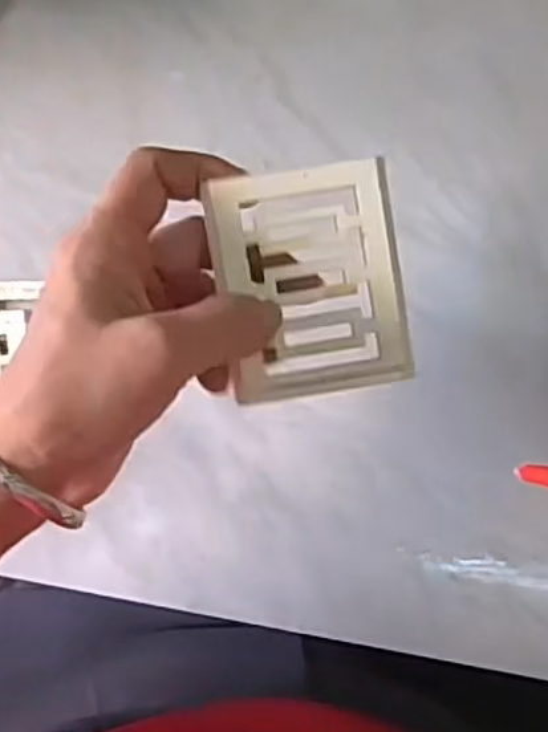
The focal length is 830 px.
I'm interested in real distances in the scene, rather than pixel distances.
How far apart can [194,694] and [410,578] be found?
114 mm

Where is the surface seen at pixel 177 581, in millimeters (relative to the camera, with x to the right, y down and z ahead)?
(-46, 101, 386)

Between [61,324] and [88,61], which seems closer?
[61,324]

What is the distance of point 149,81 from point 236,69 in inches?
1.70

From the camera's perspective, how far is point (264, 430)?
388 millimetres

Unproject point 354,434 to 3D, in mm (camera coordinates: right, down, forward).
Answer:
(37, 32, 387)

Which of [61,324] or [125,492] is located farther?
[125,492]

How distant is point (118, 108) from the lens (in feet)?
1.327

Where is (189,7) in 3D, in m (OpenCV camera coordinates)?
(-0.042, -0.176, 0.408)

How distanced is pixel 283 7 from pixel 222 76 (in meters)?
0.046

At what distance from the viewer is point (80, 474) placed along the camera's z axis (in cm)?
26.5

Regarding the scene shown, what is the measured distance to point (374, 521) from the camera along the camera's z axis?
0.386m

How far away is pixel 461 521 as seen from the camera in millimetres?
385

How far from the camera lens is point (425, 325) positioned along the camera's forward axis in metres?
0.388

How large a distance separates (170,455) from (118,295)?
0.460 ft

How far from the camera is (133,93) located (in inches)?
15.94

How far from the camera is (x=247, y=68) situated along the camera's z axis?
0.405 meters

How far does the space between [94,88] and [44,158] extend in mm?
43

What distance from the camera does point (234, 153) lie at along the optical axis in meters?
0.397

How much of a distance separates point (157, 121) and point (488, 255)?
171 millimetres
